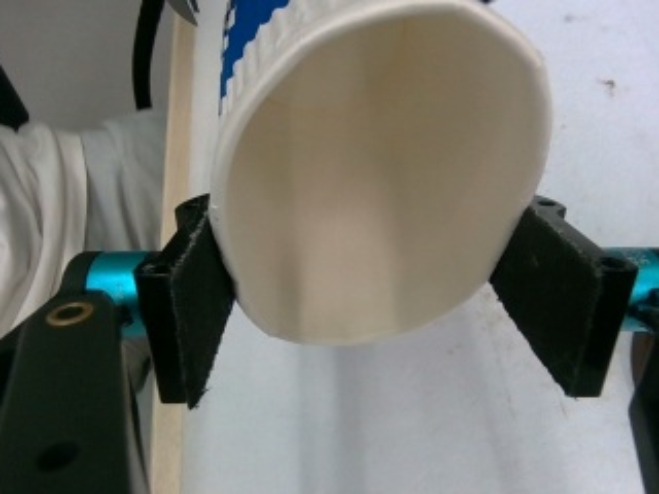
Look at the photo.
Q: Tell me the distance between the surface at 147,124 and the surface at 108,221.
A: about 95 millimetres
Q: how far away is the surface at 108,221 from the camera in this shot
A: about 324 millimetres
Q: What distance is there between the surface at 655,159 and the cup near 377,175?
A: about 223 millimetres
